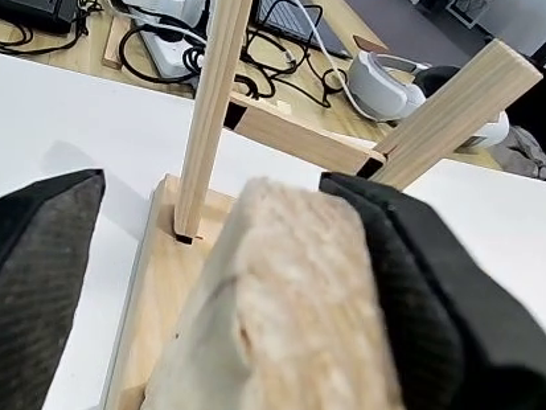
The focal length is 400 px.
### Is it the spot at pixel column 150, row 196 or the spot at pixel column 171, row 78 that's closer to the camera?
spot at pixel column 150, row 196

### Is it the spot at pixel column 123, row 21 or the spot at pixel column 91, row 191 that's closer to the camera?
spot at pixel column 91, row 191

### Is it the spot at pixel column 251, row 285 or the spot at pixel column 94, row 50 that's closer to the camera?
spot at pixel column 251, row 285

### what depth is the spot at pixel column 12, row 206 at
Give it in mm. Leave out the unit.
63

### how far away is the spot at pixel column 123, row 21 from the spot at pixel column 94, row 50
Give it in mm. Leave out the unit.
98

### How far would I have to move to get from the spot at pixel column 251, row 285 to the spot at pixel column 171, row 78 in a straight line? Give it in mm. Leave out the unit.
464

